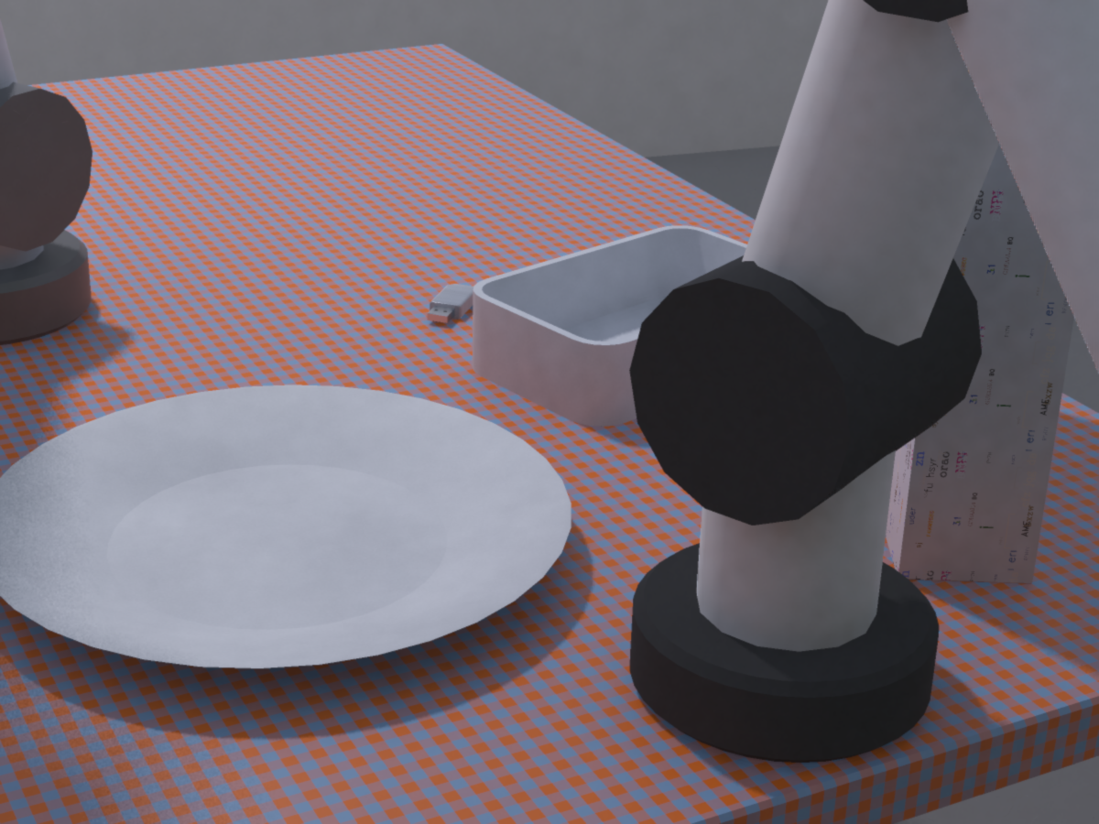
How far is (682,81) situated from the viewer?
11.102 ft

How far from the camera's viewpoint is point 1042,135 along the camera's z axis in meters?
0.525

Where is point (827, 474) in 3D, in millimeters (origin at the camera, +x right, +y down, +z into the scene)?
(93, 21, 631)

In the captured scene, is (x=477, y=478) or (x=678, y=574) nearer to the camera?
(x=678, y=574)

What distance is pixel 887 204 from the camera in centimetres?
60.7

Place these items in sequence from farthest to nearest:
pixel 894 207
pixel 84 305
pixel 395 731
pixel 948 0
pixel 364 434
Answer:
pixel 84 305 → pixel 364 434 → pixel 395 731 → pixel 894 207 → pixel 948 0

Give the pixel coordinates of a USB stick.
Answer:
(451, 303)

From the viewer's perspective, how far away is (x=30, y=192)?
997 millimetres

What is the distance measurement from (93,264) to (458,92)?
440 mm

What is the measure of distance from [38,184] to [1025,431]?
0.532 meters

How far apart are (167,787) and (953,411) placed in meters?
0.347

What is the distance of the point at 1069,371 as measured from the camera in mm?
2596

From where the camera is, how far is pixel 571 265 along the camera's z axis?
1.033m

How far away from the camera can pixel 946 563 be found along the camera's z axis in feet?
2.647

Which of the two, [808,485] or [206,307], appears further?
[206,307]

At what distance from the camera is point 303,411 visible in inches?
35.89

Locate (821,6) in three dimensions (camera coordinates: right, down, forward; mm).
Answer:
(491, -733, 3417)

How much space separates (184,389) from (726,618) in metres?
0.378
